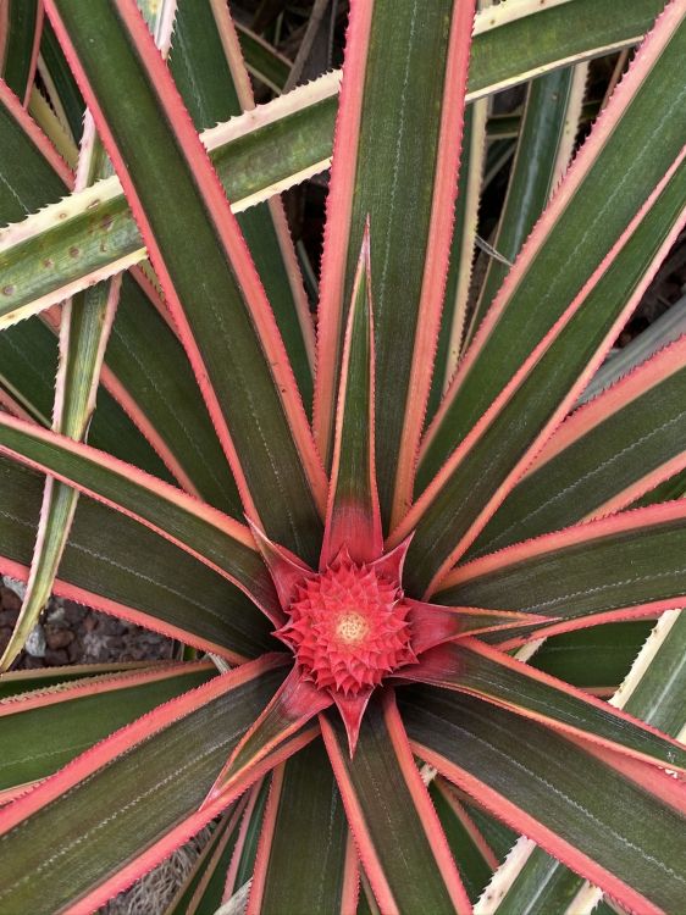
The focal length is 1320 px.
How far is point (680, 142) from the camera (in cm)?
49.5
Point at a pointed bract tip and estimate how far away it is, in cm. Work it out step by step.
Pixel: (352, 715)
Opposite edges: (350, 758), (353, 696)
Size in pixels = sqrt((353 - 350)^2 + (758 - 696)^2) = 62 px
True size ≈ 2.2 cm
Depth = focal length * true size / size in pixels = 1320 * 2.2 / 62 = 46.8 cm
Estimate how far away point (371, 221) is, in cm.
48.6
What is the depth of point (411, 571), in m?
0.505
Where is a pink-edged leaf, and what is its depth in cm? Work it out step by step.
Pixel: (354, 436)
Opposite edges: (352, 558), (366, 226)
Size in pixels = sqrt((366 - 352)^2 + (558 - 226)^2) = 332 px
True size ≈ 11.7 cm
Depth = focal length * true size / size in pixels = 1320 * 11.7 / 332 = 46.5 cm
